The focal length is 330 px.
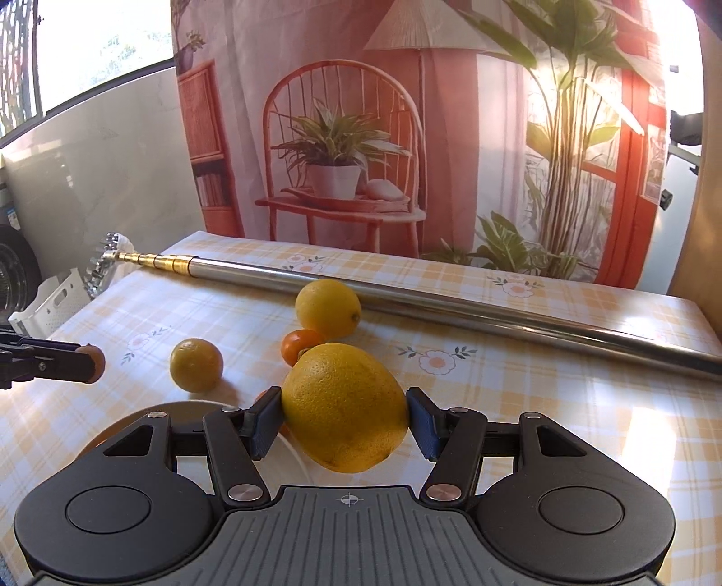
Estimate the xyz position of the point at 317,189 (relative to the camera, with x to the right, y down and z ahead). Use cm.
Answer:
(-6.6, -30.3, 77.7)

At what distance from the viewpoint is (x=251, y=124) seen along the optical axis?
74.6 centimetres

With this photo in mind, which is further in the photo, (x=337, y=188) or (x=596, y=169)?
(x=337, y=188)

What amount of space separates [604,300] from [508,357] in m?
0.193

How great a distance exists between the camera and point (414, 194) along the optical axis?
67.9 centimetres

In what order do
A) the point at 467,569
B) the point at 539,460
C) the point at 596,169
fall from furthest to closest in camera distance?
1. the point at 596,169
2. the point at 539,460
3. the point at 467,569

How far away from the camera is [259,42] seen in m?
0.594

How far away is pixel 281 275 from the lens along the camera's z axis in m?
0.376

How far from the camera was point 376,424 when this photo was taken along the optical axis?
4.11 inches

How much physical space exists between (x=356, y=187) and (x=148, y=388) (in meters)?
0.613

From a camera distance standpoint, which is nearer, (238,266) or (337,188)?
(238,266)

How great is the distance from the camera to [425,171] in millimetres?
638

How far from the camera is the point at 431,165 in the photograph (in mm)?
624

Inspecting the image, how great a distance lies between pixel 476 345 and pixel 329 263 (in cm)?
23.4

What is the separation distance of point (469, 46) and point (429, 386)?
0.591 metres

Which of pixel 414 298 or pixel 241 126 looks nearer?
pixel 414 298

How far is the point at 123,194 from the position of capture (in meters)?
1.082

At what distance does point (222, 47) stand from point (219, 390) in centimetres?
87.2

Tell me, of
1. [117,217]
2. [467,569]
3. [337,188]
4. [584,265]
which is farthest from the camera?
[117,217]

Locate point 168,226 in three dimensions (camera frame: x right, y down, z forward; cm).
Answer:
(-71.8, -36.3, 121.4)

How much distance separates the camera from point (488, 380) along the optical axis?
0.256m

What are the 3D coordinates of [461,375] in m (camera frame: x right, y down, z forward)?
(0.095, 0.050, 0.264)

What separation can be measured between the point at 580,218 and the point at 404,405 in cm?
62.1
